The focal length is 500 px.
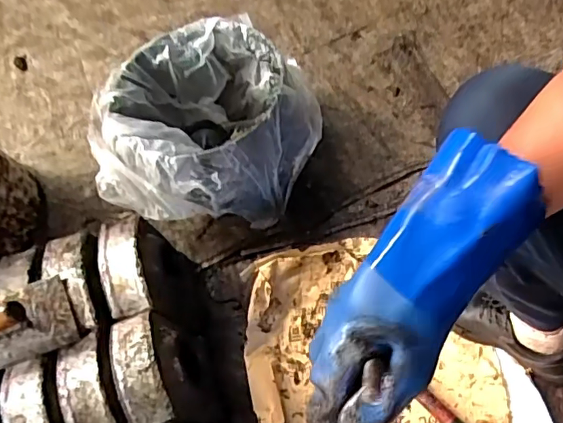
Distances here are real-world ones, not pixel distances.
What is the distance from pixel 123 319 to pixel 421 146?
1.881ft

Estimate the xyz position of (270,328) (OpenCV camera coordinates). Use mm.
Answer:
(-14, 198, 837)

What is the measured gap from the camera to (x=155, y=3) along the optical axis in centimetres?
128.7

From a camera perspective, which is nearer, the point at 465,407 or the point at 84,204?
the point at 465,407

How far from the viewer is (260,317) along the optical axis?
83.3 cm

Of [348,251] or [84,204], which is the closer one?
[348,251]

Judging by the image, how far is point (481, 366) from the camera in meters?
0.73

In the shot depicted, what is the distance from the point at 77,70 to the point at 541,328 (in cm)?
108.9

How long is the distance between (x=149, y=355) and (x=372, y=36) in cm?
75.5

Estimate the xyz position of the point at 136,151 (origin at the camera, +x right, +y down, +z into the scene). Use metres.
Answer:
(-0.207, -0.082, 0.849)

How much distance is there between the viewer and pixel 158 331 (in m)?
0.74

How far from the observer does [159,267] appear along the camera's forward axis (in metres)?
0.81

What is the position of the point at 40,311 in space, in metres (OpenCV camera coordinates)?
(-0.323, 0.146, 0.772)

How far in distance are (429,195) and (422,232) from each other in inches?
1.04

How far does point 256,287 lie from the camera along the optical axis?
2.756ft

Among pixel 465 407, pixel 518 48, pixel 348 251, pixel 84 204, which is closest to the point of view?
pixel 465 407

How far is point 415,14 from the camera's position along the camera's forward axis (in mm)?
1059

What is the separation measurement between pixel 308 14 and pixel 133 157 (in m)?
0.54

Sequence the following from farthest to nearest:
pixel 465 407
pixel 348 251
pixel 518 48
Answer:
1. pixel 518 48
2. pixel 348 251
3. pixel 465 407

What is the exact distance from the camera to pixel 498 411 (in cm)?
68.9

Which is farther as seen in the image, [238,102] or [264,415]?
[238,102]

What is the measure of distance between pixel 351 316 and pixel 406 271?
0.05 metres

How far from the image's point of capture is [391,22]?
107.0 centimetres
